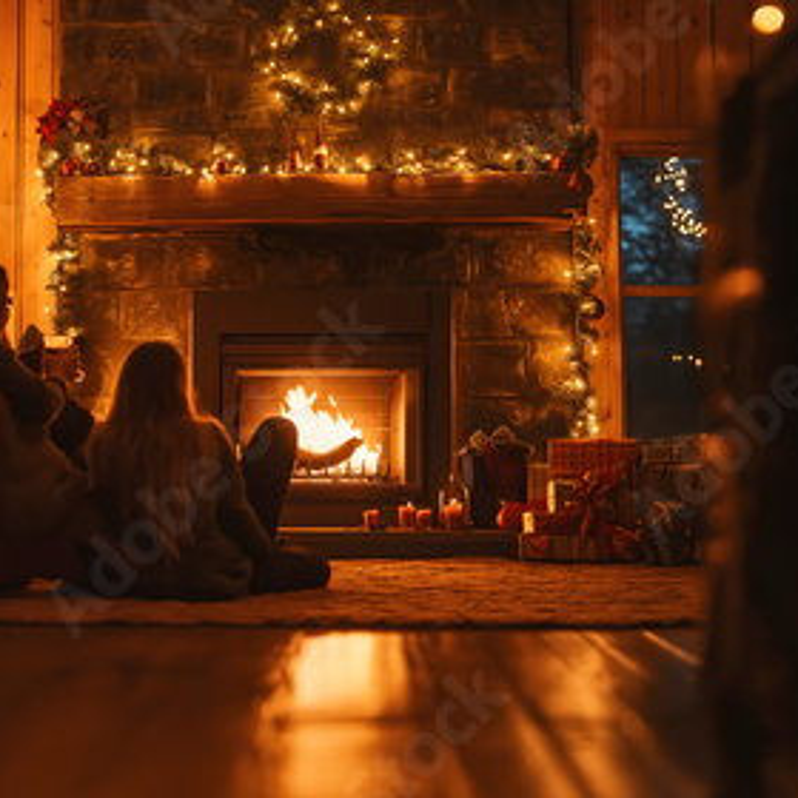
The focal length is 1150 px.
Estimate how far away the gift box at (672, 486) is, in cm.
450.8
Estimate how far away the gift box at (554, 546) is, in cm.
441.0
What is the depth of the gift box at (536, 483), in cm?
500.4
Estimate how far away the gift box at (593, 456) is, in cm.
468.4
